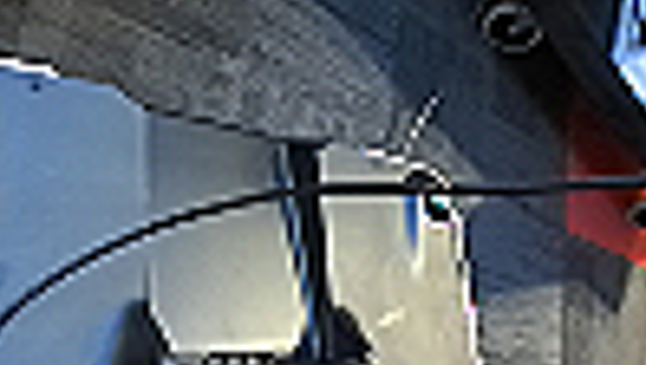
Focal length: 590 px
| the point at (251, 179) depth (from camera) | 0.640 m. |
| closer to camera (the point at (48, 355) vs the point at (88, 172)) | The point at (48, 355). |
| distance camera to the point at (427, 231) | 0.738 m. |
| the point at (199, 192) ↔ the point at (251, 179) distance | 0.071 m. |
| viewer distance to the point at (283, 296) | 0.602 m. |
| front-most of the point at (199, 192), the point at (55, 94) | The point at (55, 94). |
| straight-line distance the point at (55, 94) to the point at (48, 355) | 0.214 m. |
